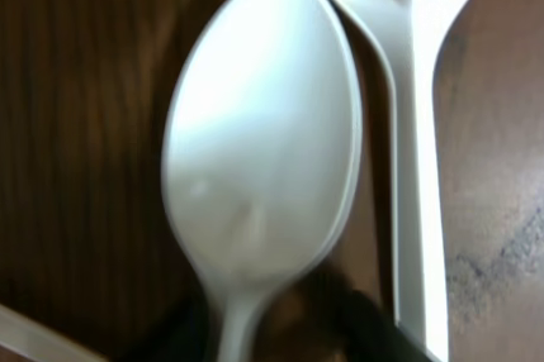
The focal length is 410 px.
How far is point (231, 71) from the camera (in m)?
0.080
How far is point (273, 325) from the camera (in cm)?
9.9
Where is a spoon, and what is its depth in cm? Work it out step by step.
Position in the image: (261, 156)
Endpoints: (162, 189), (354, 189)
Apparent span = 354 - 162 = 192 px
Physical span ~ 3.9 cm
Depth = focal length * physical span / apparent span = 410 * 3.9 / 192 = 8.3 cm
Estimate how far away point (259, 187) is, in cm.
8.3
